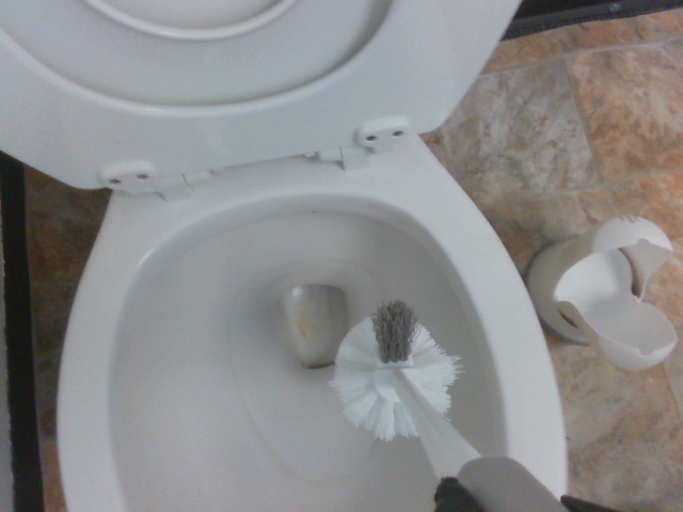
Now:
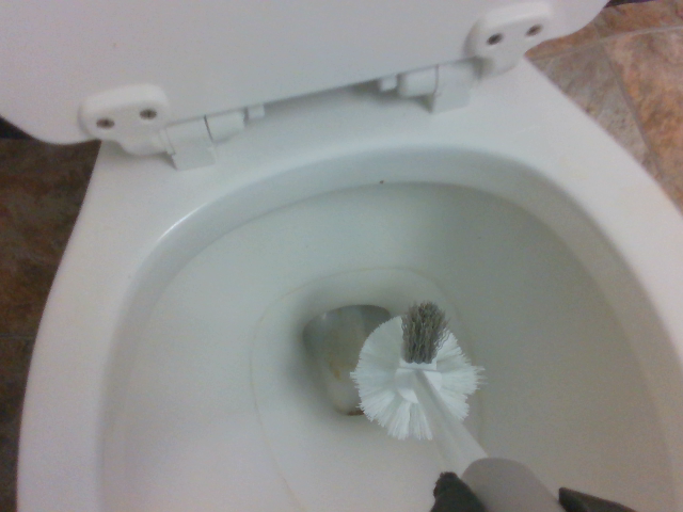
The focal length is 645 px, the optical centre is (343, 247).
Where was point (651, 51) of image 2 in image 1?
[608, 67]
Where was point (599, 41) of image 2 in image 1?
[562, 55]
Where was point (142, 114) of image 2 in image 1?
[138, 176]
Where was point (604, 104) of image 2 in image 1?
[559, 114]
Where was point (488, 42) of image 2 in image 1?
[367, 139]
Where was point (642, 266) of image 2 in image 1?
[471, 289]
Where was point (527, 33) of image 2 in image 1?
[393, 134]
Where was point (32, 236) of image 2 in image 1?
[74, 201]
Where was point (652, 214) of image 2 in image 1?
[483, 254]
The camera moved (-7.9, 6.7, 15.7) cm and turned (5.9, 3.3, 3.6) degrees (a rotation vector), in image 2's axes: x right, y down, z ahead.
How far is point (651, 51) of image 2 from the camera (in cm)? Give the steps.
In image 1: (608, 67)
Lens distortion: small
Corrected for the turn = (608, 67) rotated by (-5.9, -3.3, -3.6) degrees = (551, 125)
Shift in x = 551 − 651 = -100 px
Pixels from centre = 551 − 343 = 208 px
Depth = (focal length × move right − pixels from centre × move ahead) ÷ shift = (645 × (-7.9) − 208 × 15.7) ÷ (-100) = (-5095.5 − 3265.6) ÷ (-100) = -8361.1 ÷ (-100) = 83.6 cm
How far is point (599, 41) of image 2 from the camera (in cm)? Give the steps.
In image 1: (562, 55)
Lens distortion: small
Corrected for the turn = (562, 55) rotated by (-5.9, -3.3, -3.6) degrees = (507, 116)
Shift in x = 507 − 599 = -92 px
Pixels from centre = 507 − 343 = 164 px
Depth = (focal length × move right − pixels from centre × move ahead) ÷ shift = (645 × (-7.9) − 164 × 15.7) ÷ (-92) = (-5095.5 − 2574.8) ÷ (-92) = -7670.3 ÷ (-92) = 83.4 cm
